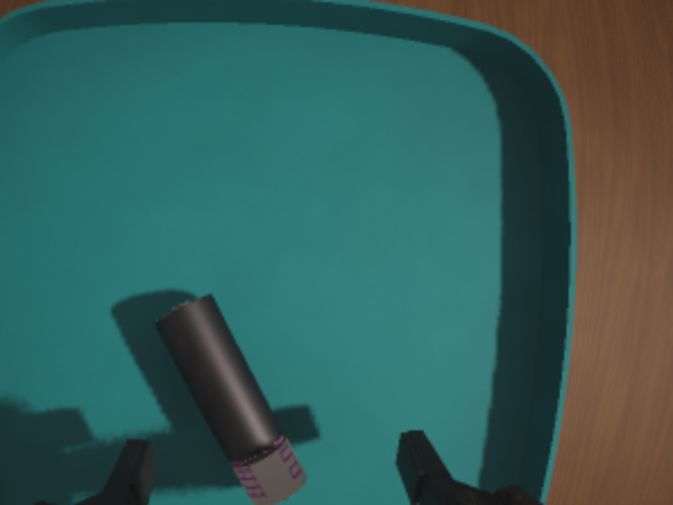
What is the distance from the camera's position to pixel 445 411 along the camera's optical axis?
166 millimetres

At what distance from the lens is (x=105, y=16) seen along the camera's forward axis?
0.147 meters

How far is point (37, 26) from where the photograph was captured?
5.57 inches

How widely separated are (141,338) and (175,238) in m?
0.037

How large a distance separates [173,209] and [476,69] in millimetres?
132

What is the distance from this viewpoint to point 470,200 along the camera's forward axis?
174mm

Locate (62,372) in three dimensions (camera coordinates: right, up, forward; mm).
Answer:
(-97, -41, 142)

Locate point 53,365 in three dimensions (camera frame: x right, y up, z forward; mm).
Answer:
(-101, -39, 142)

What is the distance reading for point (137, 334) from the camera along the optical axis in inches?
5.84

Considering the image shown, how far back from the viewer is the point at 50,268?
14.4 cm

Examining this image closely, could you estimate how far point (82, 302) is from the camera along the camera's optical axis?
0.146 metres

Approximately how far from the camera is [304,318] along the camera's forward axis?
0.159 m

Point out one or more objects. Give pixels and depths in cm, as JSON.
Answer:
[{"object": "battery", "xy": [232, 401], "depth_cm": 13.3}, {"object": "tray", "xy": [320, 254], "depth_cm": 16.2}]

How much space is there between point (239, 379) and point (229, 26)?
12.9 cm

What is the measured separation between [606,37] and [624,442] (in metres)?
0.199
